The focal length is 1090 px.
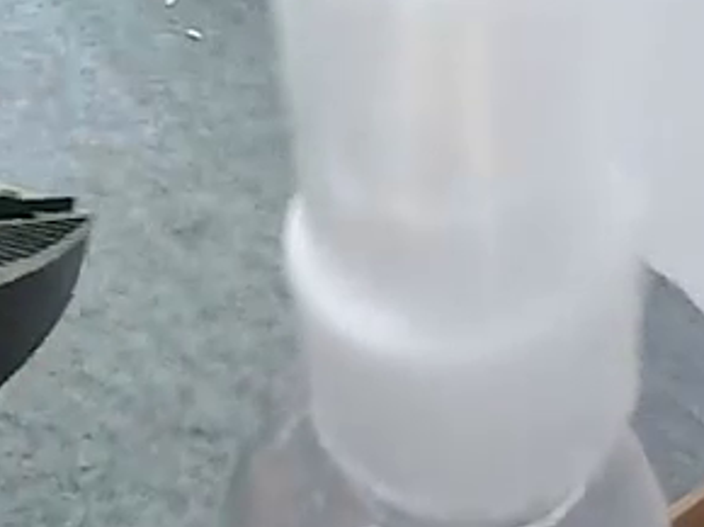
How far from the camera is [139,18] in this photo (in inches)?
24.75

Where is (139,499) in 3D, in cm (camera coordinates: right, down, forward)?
(-6.9, 7.6, 35.8)

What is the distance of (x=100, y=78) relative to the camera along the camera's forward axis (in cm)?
56.7

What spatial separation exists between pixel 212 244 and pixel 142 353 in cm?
7.8

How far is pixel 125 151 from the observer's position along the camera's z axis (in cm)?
51.9

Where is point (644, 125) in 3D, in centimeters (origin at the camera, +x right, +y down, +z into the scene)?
(14.3, -6.8, 53.1)

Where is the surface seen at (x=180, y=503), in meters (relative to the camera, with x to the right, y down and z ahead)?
(-0.056, 0.079, 0.360)

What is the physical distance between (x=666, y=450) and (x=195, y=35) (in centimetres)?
35.0

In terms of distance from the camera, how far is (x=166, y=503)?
359 millimetres

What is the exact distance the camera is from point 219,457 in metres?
0.379

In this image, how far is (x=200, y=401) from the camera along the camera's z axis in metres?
0.399

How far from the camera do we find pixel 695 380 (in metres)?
0.477

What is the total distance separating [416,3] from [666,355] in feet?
1.454

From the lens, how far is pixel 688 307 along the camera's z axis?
1.715 feet

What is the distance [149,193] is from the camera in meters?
0.498
